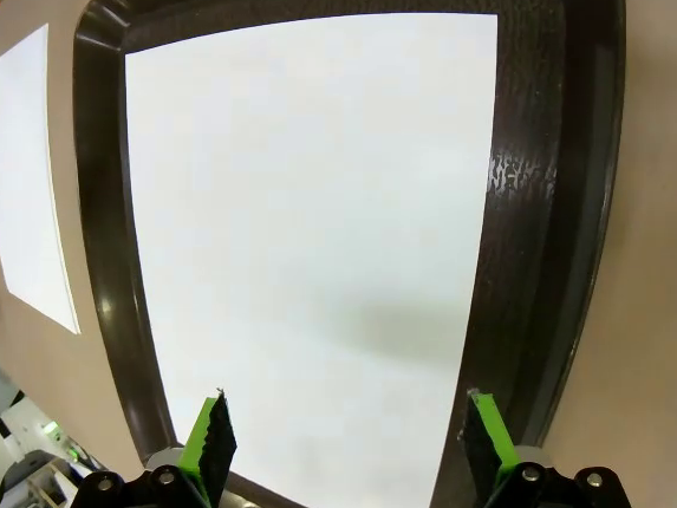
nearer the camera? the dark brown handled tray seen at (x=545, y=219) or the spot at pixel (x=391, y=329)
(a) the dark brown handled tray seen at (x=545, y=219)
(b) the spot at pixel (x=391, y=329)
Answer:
(a)
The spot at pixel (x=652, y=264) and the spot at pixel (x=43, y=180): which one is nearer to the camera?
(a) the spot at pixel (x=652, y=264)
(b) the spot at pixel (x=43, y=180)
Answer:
(a)
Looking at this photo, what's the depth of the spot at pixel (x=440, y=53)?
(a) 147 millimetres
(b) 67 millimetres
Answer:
(a)
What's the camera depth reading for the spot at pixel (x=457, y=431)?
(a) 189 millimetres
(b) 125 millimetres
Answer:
(a)
